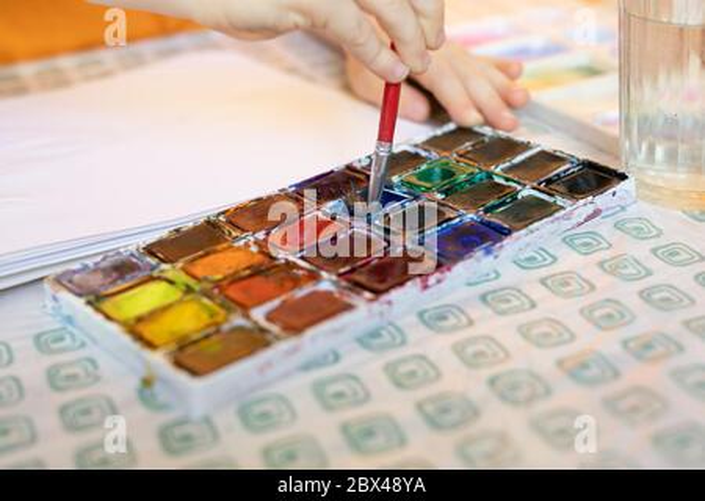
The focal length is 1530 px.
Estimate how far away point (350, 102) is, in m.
0.600
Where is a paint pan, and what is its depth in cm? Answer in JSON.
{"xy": [267, 285], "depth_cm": 45.8}
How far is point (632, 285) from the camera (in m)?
0.478
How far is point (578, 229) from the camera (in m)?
0.508
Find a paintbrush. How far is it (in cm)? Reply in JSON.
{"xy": [384, 141], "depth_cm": 50.9}
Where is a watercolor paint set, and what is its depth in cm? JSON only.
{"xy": [323, 262], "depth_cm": 46.9}
